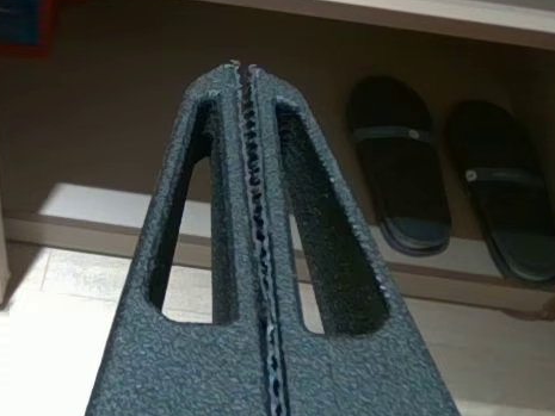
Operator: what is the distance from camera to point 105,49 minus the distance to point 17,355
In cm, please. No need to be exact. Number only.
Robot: 24
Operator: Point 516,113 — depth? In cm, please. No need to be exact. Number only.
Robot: 111
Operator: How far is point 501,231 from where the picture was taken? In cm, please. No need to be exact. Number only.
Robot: 95
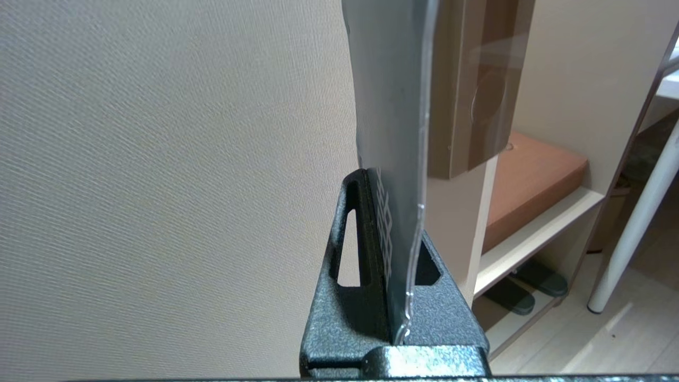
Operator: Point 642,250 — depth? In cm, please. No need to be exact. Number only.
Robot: 122
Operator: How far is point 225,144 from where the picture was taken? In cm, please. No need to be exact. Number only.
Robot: 18
